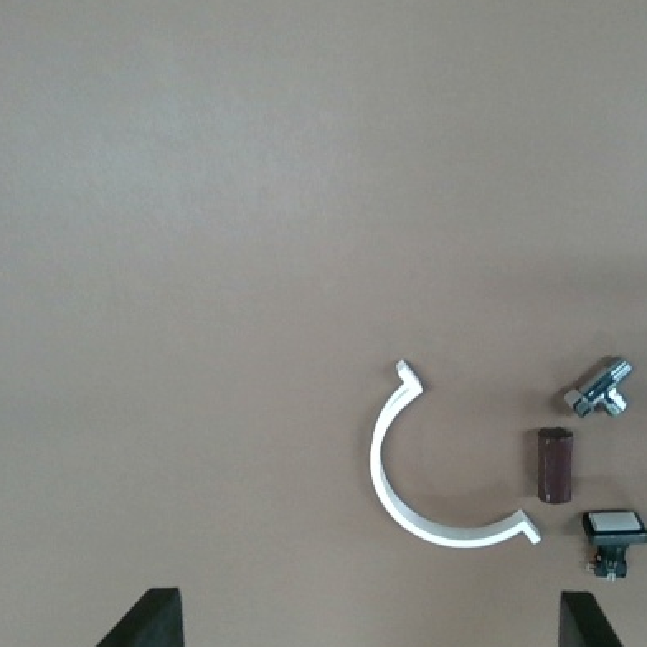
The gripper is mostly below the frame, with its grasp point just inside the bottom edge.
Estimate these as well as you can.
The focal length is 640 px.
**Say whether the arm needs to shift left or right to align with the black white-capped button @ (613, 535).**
right

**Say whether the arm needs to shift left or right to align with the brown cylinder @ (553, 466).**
right

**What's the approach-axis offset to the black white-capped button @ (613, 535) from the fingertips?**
~384 millimetres

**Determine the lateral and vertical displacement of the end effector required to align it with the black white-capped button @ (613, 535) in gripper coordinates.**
right 185 millimetres and down 103 millimetres

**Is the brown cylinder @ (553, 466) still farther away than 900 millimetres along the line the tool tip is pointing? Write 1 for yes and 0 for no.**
0

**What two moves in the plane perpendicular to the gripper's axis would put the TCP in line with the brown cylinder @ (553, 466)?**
right 130 millimetres and down 40 millimetres

